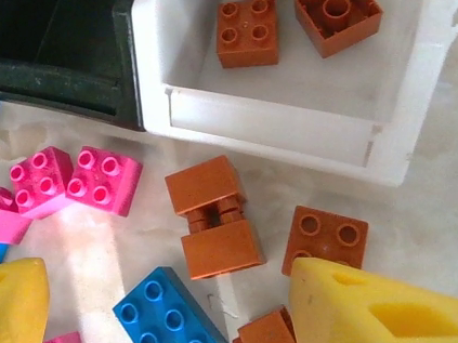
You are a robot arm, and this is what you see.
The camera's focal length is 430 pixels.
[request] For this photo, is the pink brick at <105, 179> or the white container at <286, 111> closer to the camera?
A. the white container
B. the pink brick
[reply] A
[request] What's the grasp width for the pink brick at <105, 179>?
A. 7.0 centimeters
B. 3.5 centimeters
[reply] B
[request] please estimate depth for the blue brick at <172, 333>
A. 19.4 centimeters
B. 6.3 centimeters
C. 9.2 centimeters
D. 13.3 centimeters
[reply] A
